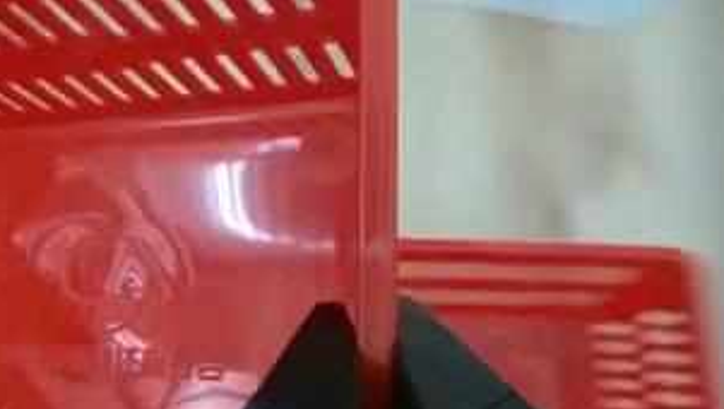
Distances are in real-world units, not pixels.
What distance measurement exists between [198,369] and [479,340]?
17.3 centimetres

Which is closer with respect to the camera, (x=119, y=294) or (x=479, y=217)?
(x=119, y=294)

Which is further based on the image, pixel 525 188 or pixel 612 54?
pixel 612 54

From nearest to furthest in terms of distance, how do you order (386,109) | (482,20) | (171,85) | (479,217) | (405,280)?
(386,109), (171,85), (405,280), (479,217), (482,20)

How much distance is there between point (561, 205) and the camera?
0.345 meters

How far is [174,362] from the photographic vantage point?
16.0cm

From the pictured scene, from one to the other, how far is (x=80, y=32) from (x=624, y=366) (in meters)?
0.233

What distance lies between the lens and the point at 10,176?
0.178 m

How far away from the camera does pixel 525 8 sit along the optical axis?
0.368 metres

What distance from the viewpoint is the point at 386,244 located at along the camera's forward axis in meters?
0.095

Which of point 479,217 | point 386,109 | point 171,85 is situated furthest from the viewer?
point 479,217

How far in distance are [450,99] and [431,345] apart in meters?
0.269

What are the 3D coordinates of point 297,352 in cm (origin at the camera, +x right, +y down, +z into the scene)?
(-0.7, 1.6, 8.7)

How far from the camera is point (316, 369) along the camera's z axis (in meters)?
0.082

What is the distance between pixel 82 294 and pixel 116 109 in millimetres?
42

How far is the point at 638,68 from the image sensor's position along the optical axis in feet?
1.236

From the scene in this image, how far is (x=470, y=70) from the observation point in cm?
35.8

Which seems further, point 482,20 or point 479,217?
point 482,20

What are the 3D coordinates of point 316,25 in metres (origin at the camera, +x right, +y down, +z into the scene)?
(-0.008, -0.031, 0.138)

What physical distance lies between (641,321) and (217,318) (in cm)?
18.8

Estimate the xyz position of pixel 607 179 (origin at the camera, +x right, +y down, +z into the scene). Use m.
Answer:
(0.105, -0.011, 0.354)

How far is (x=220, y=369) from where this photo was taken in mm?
157

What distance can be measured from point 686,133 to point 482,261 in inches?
6.03
